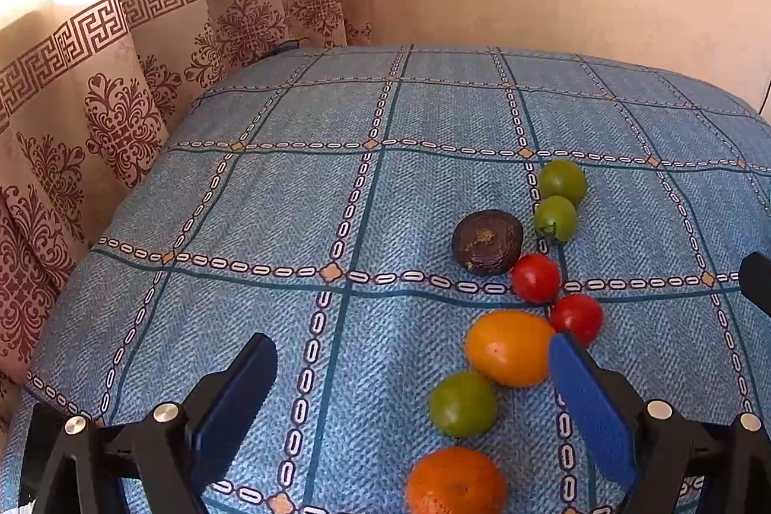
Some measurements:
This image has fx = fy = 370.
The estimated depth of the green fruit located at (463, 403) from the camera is 14 centimetres.
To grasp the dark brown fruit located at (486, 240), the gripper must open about 4 centimetres.
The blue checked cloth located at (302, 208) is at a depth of 25 centimetres.
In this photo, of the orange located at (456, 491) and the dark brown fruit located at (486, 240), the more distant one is the dark brown fruit.
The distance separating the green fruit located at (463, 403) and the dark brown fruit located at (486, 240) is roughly 9 centimetres.
